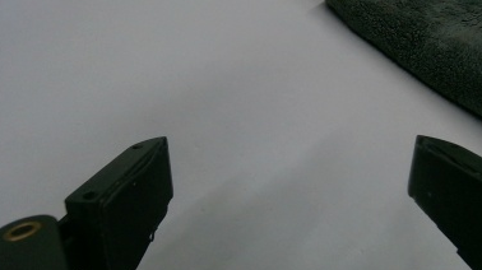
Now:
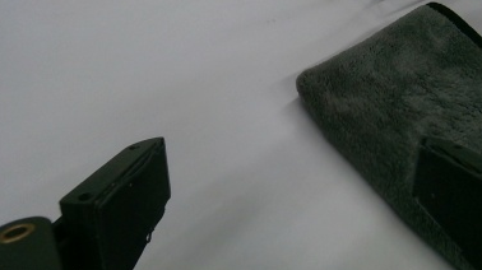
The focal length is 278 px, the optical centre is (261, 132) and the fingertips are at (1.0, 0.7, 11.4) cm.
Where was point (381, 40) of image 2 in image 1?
out of view
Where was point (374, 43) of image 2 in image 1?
out of view
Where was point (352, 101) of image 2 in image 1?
out of view
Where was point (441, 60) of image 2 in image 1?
out of view
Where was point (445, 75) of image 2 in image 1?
out of view
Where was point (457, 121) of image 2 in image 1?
[472, 5]
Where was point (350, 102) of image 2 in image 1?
out of view
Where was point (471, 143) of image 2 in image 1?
out of view
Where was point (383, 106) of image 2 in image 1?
out of view
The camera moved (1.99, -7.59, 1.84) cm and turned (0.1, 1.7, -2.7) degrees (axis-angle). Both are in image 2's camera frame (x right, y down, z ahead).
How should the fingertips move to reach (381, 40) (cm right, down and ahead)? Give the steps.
In image 1: out of view, so can't triangulate
Depth ≈ 20.6 cm
Right of the camera = (x − centre x) × depth / focal length = (381 − 261) × 20.6 / 278 = 8.9 cm
Down from the camera = (y − centre y) × depth / focal length = (40 − 132) × 20.6 / 278 = -6.8 cm
From the fingertips = (right, down, depth) − fingertips = (8.9, -6.8, 20.6) − (1.0, 0.7, 11.4) = (7.9, -7.5, 9.2) cm
Would closing now pinch that exact spot? no
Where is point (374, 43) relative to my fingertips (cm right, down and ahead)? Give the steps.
In image 1: out of view, so can't triangulate
Depth ≈ 20.3 cm
Right of the camera = (x − centre x) × depth / focal length = (374 − 261) × 20.3 / 278 = 8.3 cm
Down from the camera = (y − centre y) × depth / focal length = (43 − 132) × 20.3 / 278 = -6.5 cm
From the fingertips = (right, down, depth) − fingertips = (8.3, -6.5, 20.3) − (1.0, 0.7, 11.4) = (7.3, -7.2, 8.9) cm
Would closing now pinch that exact spot? no
